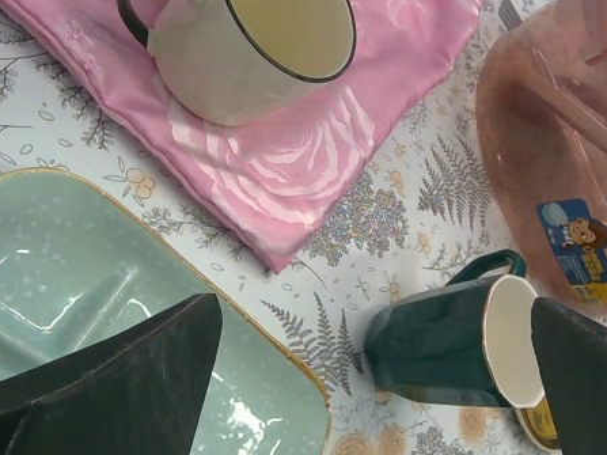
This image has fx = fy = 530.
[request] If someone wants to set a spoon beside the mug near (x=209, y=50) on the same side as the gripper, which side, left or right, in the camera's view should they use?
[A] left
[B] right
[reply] B
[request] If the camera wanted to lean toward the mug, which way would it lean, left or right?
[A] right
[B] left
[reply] B
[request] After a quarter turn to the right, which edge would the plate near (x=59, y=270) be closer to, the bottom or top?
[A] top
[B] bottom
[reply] A
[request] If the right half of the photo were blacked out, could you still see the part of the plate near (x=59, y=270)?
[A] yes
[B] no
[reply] A
